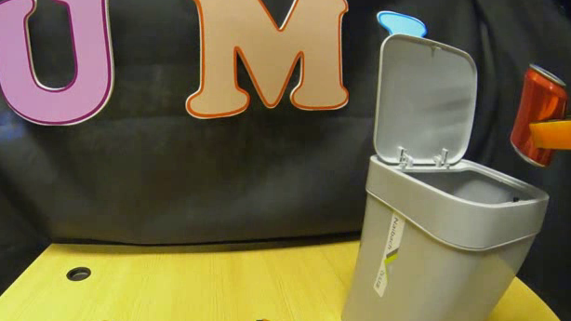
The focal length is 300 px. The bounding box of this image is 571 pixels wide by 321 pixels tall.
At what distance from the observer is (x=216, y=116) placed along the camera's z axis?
49.1cm

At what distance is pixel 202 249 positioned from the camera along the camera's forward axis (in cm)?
56.3

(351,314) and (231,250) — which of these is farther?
(231,250)

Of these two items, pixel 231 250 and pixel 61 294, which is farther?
pixel 231 250

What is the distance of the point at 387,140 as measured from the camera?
391 millimetres

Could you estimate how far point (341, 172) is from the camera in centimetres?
60.3

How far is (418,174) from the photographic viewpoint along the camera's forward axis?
0.40 metres

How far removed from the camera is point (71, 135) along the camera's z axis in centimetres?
39.9

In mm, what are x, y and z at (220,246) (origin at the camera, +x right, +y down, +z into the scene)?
(-130, 203, 587)

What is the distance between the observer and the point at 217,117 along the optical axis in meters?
0.49

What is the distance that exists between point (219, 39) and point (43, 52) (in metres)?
0.29

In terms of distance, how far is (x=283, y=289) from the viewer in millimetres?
459

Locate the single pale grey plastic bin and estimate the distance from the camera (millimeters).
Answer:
[432, 258], 236 millimeters

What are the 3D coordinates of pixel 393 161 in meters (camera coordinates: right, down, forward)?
(0.153, -0.003, 0.399)

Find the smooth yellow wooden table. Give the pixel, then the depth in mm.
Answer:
[186,295], 415 mm

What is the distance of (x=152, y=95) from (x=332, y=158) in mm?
361

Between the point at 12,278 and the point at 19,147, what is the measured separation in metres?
0.35

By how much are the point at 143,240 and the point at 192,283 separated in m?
0.15
